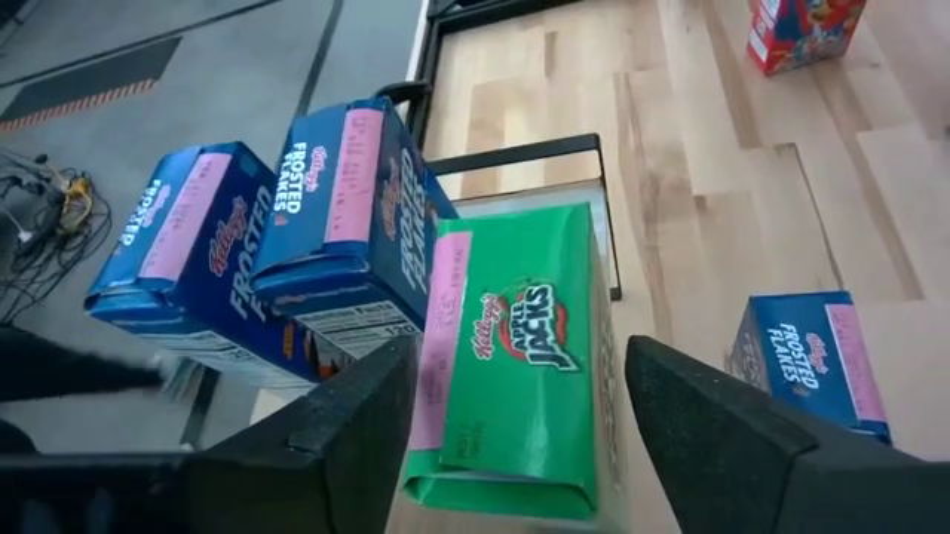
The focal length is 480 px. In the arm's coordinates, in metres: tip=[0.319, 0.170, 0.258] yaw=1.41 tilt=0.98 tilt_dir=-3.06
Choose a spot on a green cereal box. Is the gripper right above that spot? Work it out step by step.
Green cereal box: pixel (523, 297)
Spot straight below the gripper: (523, 355)
Offset right in the picture ≈ 0.004 m
Offset up in the picture ≈ 0.009 m
Picture right, in the arm's axes = (cos(yaw), sin(yaw)) = (cos(1.41), sin(1.41)) = (0.160, 0.987)
Picture up, in the arm's axes = (-sin(yaw), cos(yaw)) = (-0.987, 0.160)
Move = offset right × picture right + offset up × picture up = 0.004 × (0.160, 0.987) + 0.009 × (-0.987, 0.160) = (-0.008, 0.005) m
Goal = tip + move = (0.319, 0.170) + (-0.008, 0.005) = (0.311, 0.175) m
Length of the move = √((-0.008)² + 0.005²) = 0.009 m
Lined up (within 0.02 m)? 0.009 < 0.02, so yes
